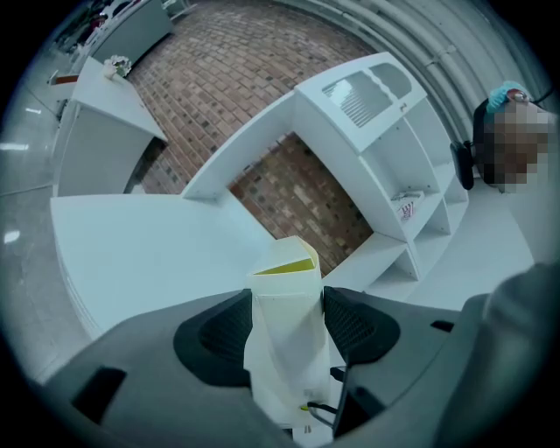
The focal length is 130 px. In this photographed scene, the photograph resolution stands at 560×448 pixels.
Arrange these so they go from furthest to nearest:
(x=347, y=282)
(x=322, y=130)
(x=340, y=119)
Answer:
(x=347, y=282), (x=322, y=130), (x=340, y=119)

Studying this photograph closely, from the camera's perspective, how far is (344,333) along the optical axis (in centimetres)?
6.1

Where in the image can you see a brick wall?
(228, 53)

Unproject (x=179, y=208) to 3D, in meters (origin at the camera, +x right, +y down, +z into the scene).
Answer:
(-0.298, -0.043, 0.325)

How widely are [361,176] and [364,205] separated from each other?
0.584 feet

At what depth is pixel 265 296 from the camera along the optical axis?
9.1 cm

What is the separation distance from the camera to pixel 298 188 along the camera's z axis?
65.5 cm

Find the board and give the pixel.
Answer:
(284, 263)

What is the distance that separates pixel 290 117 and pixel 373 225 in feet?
2.016

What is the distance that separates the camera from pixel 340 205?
66.8cm

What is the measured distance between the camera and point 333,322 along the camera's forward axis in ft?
0.246

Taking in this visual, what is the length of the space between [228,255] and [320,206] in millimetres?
494

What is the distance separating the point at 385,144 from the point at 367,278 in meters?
0.626

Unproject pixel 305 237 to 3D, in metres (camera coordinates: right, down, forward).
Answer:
(0.122, 0.076, 0.699)

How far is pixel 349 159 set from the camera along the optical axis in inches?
15.52

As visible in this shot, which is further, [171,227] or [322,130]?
[322,130]

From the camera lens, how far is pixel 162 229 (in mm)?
229

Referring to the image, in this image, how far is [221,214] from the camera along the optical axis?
1.804ft

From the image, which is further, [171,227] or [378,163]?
[378,163]
